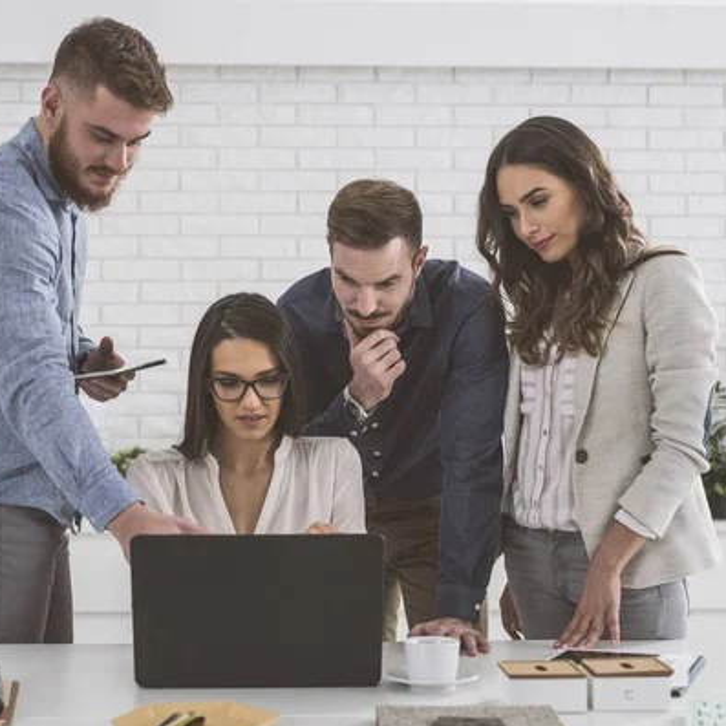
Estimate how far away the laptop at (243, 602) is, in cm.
158.8
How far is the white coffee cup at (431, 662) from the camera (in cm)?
161.7
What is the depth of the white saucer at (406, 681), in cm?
167.1
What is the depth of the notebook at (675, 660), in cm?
170.6
